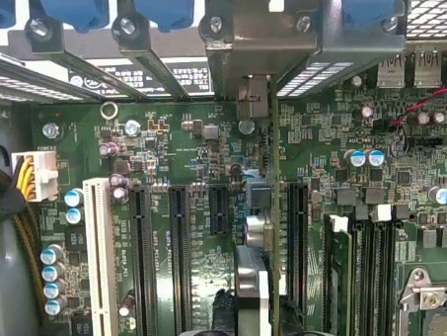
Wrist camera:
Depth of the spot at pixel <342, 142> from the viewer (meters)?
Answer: 0.202
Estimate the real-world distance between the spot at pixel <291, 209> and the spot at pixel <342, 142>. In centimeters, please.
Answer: 4.3
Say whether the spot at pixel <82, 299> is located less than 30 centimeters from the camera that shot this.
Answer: Yes.
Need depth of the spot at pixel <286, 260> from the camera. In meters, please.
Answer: 0.204
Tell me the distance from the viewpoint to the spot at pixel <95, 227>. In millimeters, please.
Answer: 194
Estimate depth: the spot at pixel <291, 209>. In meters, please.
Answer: 0.202
